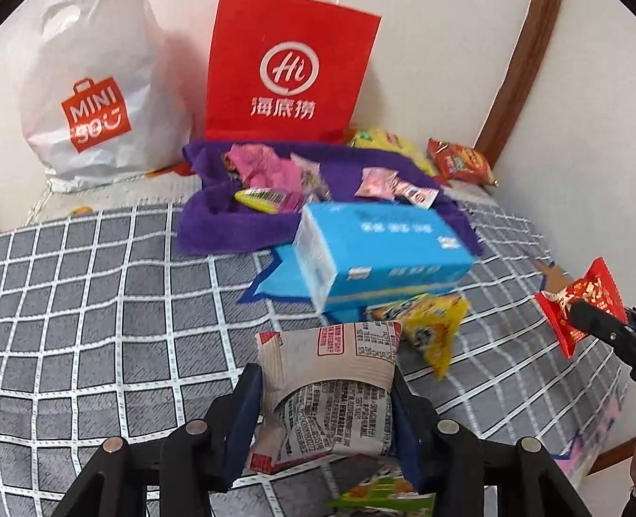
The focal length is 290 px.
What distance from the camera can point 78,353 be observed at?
0.161 meters

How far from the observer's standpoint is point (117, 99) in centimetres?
26.1

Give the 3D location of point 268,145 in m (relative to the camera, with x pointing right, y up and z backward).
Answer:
(-0.075, 0.173, -0.419)

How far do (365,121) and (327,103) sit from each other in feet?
0.614

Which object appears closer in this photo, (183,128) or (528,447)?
(528,447)

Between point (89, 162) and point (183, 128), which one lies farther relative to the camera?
point (183, 128)

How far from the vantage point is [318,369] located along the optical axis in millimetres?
100

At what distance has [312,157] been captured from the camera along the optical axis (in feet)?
1.475

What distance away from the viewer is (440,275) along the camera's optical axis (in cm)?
25.9

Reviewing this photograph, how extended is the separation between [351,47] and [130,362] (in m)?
0.461

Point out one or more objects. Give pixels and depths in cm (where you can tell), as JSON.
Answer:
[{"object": "green wrapper", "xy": [383, 494], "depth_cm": 11.3}, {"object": "yellow snack pack", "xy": [431, 327], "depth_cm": 20.6}, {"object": "grey checked bedcover", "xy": [88, 323], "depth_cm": 18.2}, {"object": "puffy white snack packet", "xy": [326, 385], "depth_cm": 9.5}, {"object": "white plastic bag", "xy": [88, 85]}, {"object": "blue tissue box", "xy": [373, 257], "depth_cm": 22.6}]

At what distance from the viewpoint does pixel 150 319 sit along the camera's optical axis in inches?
7.90

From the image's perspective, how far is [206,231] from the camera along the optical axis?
0.254m

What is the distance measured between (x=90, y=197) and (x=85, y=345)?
247 millimetres

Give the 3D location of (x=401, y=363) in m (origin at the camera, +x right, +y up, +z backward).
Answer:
(0.068, -0.084, -0.221)

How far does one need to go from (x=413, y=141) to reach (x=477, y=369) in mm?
569

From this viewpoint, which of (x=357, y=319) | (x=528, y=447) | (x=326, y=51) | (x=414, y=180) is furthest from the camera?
(x=414, y=180)

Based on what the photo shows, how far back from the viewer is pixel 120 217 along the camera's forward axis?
267mm
